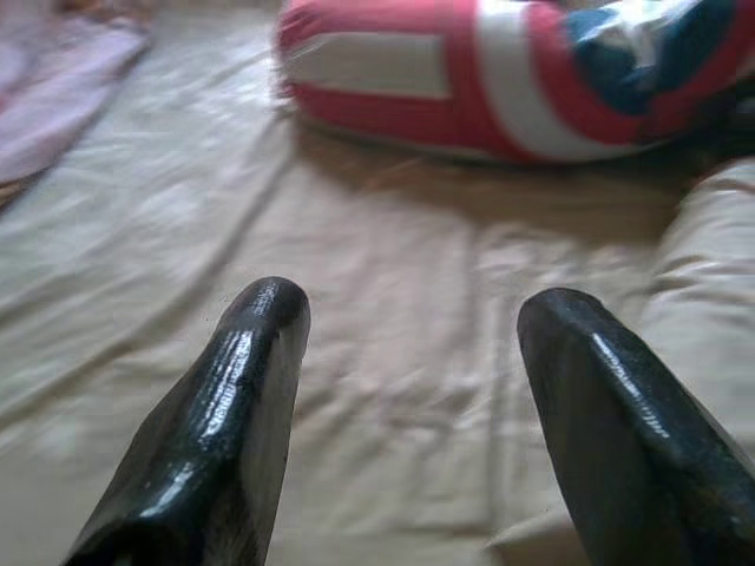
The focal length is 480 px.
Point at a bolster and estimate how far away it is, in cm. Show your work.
Location: (506, 71)
Edges: (284, 81), (740, 81)
Size in the image = 740 - 284 = 456 px
Actual size: about 58.6 cm
Distance from the camera = focal length * actual size / size in the image = 480 * 58.6 / 456 = 61.7 cm
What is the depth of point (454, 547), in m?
0.321
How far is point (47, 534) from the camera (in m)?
0.309
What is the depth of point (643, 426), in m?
0.060
